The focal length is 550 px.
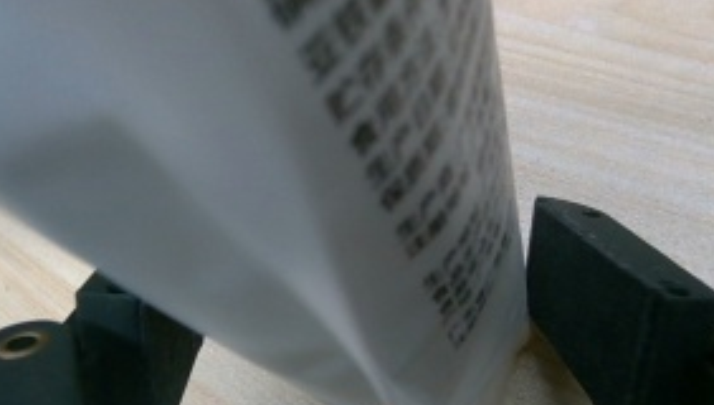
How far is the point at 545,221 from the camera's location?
0.294ft

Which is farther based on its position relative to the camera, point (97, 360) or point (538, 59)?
point (538, 59)

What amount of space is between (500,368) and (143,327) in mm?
58

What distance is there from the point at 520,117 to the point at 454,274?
0.273 feet

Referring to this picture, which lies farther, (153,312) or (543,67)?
(543,67)

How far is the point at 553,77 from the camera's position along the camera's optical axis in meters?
0.141

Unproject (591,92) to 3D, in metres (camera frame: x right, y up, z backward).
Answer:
(0.056, 0.027, -0.136)

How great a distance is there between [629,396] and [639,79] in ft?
0.293

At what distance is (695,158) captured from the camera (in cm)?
12.0

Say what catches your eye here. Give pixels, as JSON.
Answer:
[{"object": "pouch", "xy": [231, 87]}]

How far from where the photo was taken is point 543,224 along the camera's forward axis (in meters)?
0.090

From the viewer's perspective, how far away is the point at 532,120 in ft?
0.447

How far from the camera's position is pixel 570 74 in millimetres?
140

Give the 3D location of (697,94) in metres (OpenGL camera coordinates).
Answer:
(0.076, 0.024, -0.127)

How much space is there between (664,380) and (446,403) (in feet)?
0.088

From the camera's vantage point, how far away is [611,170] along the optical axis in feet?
0.404

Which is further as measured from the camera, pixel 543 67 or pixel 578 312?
pixel 543 67

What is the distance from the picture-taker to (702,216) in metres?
0.113
